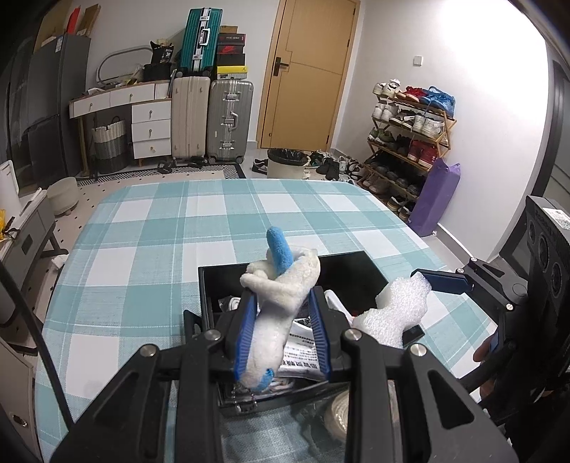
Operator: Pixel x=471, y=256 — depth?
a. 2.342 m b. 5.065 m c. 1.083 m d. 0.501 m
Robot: c
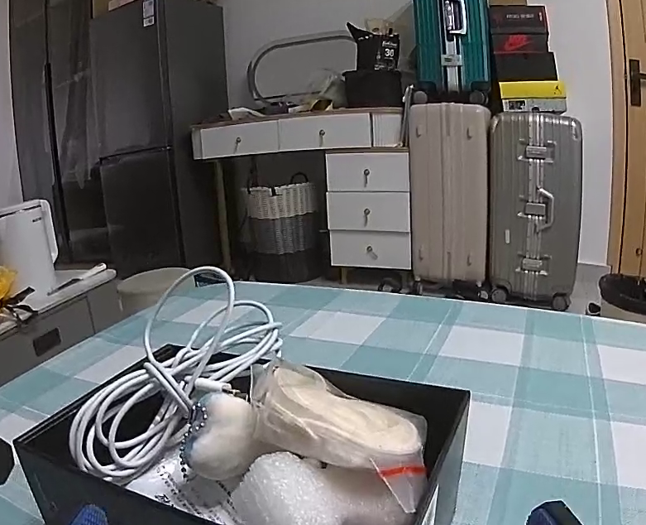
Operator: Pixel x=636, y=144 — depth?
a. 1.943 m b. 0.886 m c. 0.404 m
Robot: a
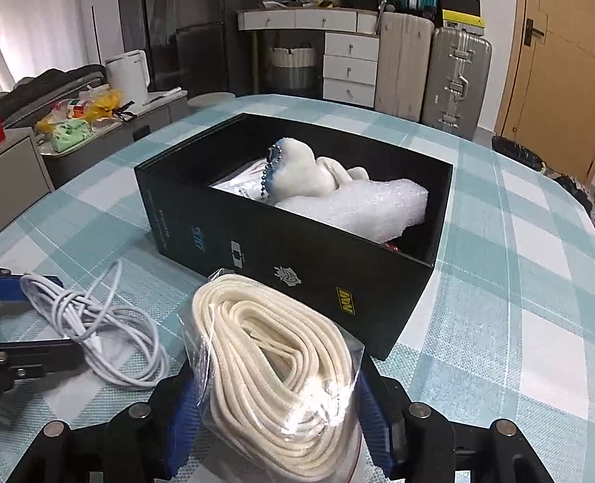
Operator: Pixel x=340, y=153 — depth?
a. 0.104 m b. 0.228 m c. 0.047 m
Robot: b
